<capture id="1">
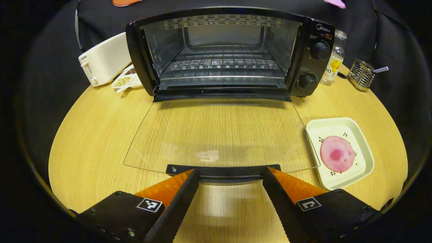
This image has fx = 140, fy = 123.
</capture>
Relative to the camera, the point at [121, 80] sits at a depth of 33 centimetres.
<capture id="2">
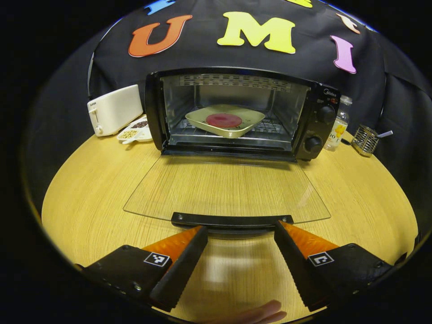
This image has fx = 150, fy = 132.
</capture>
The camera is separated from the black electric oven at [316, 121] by 19 centimetres.
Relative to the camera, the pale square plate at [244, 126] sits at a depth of 27 centimetres.
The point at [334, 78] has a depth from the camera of 37 centimetres.
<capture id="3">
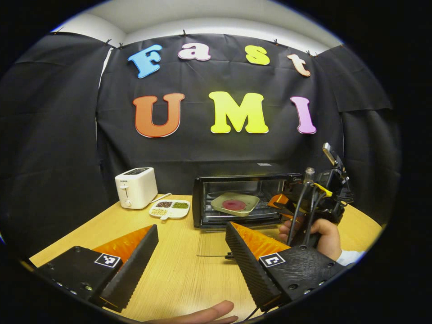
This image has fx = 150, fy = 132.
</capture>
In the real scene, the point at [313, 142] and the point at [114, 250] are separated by 101 centimetres, point to point.
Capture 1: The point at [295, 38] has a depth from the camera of 15 centimetres.
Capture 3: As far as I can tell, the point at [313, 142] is 76 centimetres from the camera.
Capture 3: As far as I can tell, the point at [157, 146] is 72 centimetres from the camera.
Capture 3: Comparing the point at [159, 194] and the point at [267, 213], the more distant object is the point at [159, 194].
